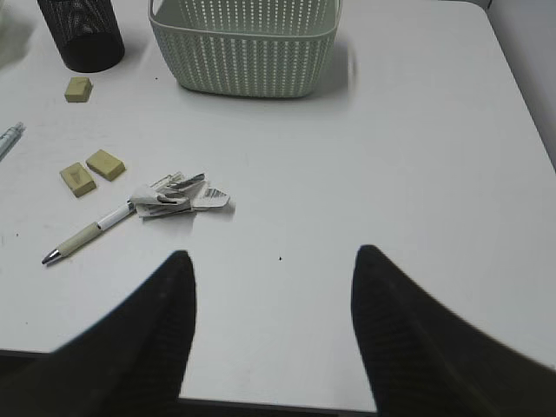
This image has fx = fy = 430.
Taken left-right from the claw, the basket seen at (248, 48) is located 22 mm left.
Of the yellow-brown eraser seen at (80, 182) and the paper seen at (175, 195), the one the claw is nearest to is the paper.
Counting only the direction the gripper points, the basket seen at (248, 48) is ahead of the jaw tips by 368 mm.
Looking through the wrist camera, the vertical separation between the gripper's forward line and the basket seen at (248, 48) is 26 mm up.
